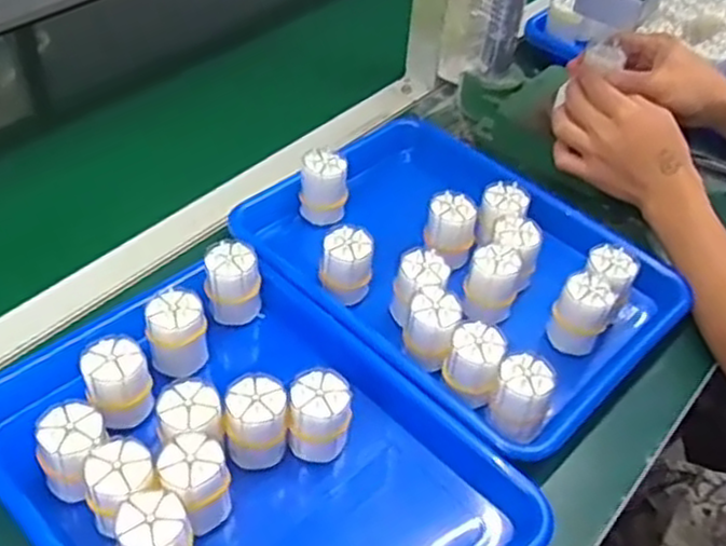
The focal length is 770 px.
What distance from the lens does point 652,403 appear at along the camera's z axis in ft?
2.188

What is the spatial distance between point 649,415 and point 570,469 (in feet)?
0.314

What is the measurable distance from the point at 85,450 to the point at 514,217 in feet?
1.218

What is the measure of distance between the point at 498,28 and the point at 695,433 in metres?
0.547

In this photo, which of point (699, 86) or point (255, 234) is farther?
point (699, 86)

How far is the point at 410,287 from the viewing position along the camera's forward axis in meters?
0.575

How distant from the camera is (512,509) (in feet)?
1.639

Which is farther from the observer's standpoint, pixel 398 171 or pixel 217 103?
pixel 217 103

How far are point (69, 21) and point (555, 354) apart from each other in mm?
1585

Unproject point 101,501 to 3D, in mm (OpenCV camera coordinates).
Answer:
(-148, 129, 434)

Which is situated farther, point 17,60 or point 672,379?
point 17,60

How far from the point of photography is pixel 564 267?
0.676 metres

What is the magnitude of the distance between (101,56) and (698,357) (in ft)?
5.376

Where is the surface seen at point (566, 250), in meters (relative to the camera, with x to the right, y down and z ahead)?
(0.181, -0.020, 0.679)

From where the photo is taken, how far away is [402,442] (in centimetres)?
54.1

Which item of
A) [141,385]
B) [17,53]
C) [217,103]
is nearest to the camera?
[141,385]

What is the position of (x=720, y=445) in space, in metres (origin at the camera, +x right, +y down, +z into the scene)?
(0.431, 0.208, 0.923)

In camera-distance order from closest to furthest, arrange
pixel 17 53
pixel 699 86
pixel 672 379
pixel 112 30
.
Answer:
pixel 672 379 < pixel 699 86 < pixel 17 53 < pixel 112 30

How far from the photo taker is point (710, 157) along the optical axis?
784 millimetres

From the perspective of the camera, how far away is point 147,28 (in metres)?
1.863

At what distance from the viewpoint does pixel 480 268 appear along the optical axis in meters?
0.590

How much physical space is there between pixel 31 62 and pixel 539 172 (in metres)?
1.265

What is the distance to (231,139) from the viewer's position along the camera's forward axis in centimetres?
108.5
